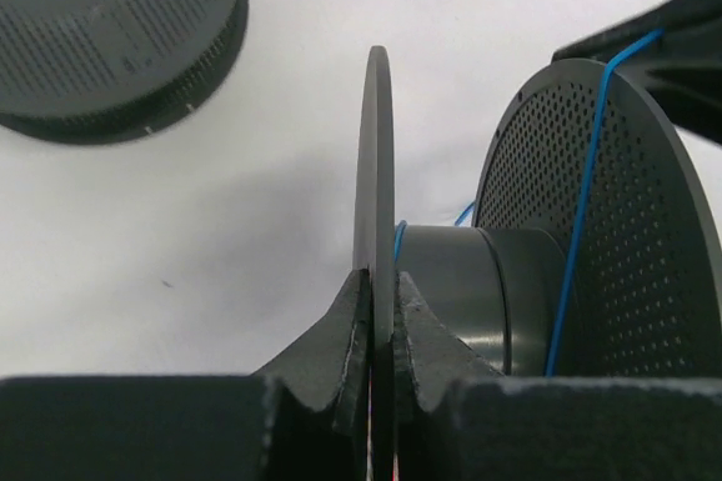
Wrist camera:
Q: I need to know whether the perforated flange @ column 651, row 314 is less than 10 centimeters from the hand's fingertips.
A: yes
